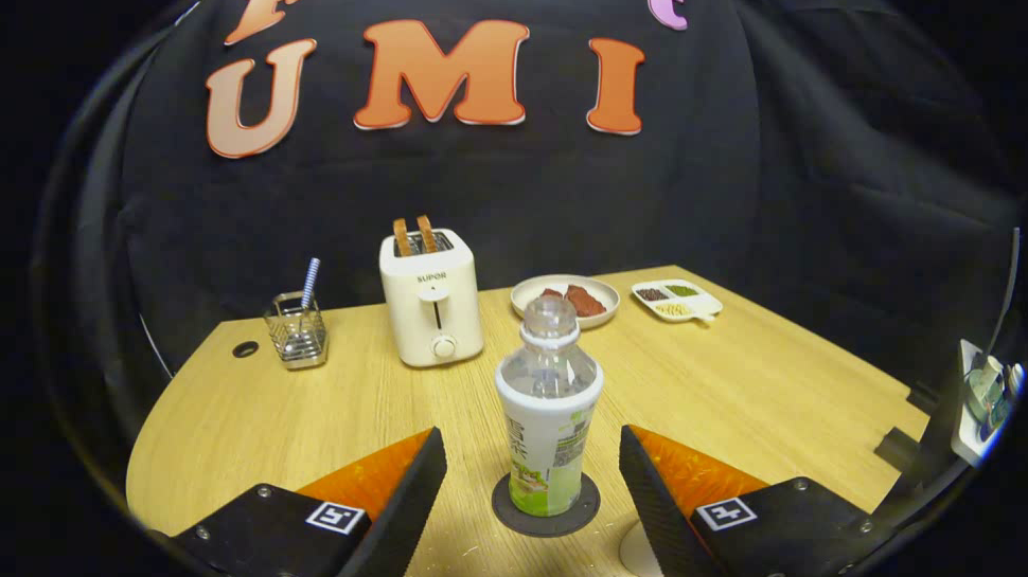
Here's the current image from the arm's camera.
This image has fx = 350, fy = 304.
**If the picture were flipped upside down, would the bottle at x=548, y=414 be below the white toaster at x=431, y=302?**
no

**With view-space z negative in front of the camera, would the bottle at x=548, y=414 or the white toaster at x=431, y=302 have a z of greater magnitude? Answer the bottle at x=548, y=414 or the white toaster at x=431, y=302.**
the white toaster

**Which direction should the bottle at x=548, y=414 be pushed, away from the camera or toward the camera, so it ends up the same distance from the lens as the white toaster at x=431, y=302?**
away from the camera

